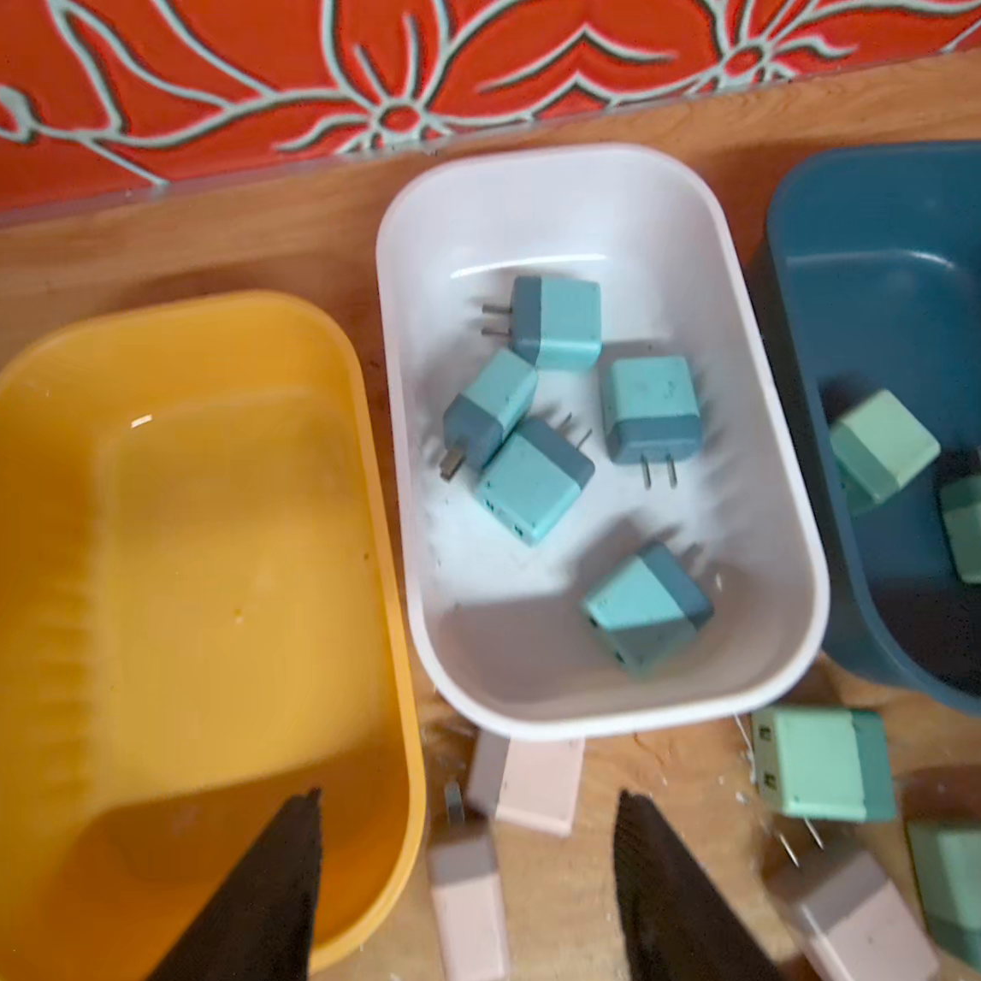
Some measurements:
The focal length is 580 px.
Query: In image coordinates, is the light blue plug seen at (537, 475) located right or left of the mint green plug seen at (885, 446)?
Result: Left
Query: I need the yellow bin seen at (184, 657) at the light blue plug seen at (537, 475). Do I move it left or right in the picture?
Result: Right
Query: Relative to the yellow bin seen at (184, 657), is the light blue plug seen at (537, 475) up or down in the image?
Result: Up
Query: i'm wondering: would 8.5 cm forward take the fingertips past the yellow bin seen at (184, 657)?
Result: No
